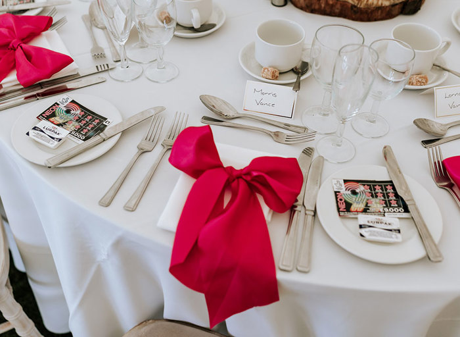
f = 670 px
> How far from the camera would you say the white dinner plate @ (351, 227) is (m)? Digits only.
0.897
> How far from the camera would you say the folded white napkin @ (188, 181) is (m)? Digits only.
0.932
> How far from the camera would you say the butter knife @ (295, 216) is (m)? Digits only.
0.908
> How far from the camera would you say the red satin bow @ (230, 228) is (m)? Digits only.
0.860
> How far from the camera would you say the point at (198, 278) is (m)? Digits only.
0.855
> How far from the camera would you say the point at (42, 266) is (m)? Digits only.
1.214
